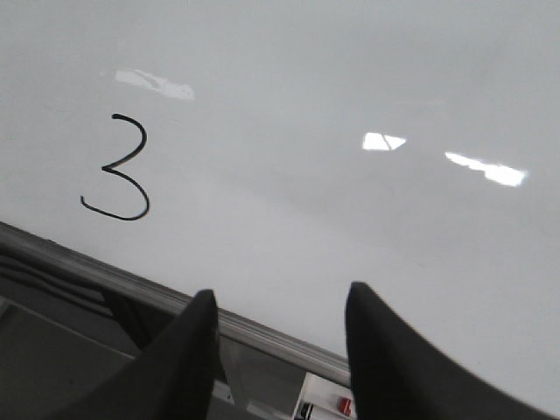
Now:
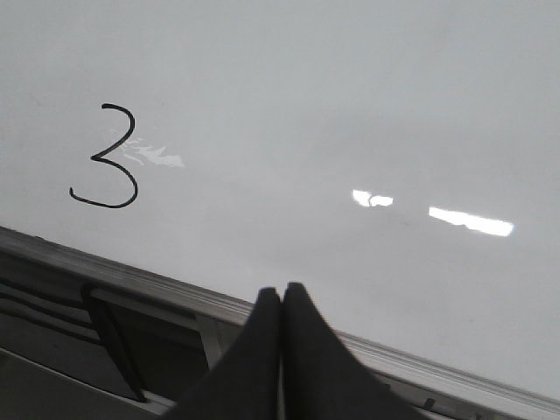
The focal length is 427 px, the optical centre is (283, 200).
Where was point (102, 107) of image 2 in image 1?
[113, 117]
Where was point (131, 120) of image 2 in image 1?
[143, 134]
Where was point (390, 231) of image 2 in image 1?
[405, 273]
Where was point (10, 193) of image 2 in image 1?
[21, 195]
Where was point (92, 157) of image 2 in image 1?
[103, 168]
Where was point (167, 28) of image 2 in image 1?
[180, 40]
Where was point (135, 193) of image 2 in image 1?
[146, 208]
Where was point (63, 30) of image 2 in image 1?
[69, 30]
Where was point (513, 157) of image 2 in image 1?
[540, 214]
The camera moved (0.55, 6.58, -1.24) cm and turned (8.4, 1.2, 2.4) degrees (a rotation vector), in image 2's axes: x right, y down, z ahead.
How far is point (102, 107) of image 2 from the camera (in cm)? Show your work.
Match in image 1: (113, 117)
Lens distortion: small
With the camera's turn undone = (113, 117) rotated by (-8.4, -1.2, -2.4) degrees = (103, 187)
Shift in y = 187 - 107 = 80 px
Pixels from centre = 187 - 200 = -13 px
Depth = (focal length * move down - pixels from centre * move ahead) / shift = (427 * 6.58 - (-13) * (-1.24)) / 80 = (2809.66 - 16.12) / 80 = 2793.54 / 80 = 34.9 cm
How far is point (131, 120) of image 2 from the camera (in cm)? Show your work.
Match in image 1: (143, 134)
Lens distortion: small
With the camera's turn undone = (143, 134) rotated by (-8.4, -1.2, -2.4) degrees = (133, 203)
Shift in y = 203 - 120 = 83 px
Pixels from centre = 203 - 200 = 3 px
Depth = (focal length * move down - pixels from centre * move ahead) / shift = (427 * 6.58 - 3 * (-1.24)) / 83 = (2809.66 - (-3.72)) / 83 = 2813.38 / 83 = 33.9 cm
